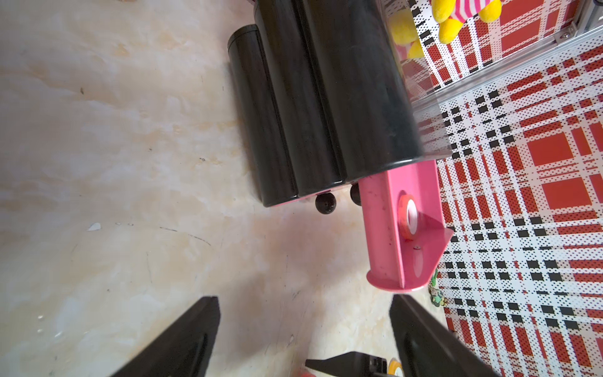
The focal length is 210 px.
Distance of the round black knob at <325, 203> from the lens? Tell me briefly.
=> The depth is 29.7 centimetres.
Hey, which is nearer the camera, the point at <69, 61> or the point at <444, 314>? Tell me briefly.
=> The point at <69, 61> is nearer the lens.
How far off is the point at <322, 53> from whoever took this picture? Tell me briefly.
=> I'd say 17.1 centimetres.
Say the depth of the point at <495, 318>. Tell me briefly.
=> Around 62.8 centimetres.
